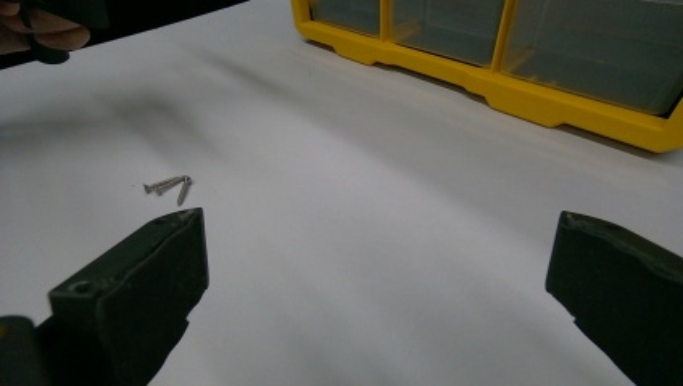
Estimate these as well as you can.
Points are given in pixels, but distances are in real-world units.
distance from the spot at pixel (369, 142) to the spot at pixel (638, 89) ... 18 centimeters
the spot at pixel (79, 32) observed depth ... 28 centimeters
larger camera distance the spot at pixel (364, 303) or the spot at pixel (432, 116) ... the spot at pixel (432, 116)
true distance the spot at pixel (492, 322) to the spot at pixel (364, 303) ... 6 centimeters
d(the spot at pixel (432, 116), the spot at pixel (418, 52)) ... 8 centimeters
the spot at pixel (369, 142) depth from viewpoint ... 27 centimeters
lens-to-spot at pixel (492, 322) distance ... 16 centimeters
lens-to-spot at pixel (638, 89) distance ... 23 centimeters
